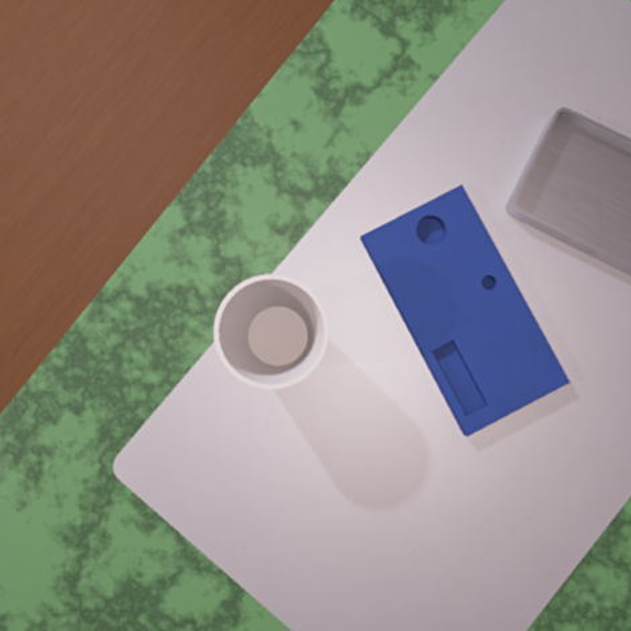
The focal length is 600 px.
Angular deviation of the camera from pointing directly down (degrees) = 4
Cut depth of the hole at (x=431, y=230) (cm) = 1
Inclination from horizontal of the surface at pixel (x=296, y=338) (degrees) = 0
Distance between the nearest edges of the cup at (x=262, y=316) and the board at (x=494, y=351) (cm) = 7
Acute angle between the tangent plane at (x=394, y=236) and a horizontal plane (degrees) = 0
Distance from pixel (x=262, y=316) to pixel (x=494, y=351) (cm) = 18
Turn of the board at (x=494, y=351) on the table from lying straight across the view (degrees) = 63
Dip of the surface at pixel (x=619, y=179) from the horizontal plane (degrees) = 0
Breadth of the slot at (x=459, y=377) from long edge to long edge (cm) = 2
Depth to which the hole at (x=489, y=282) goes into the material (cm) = 1
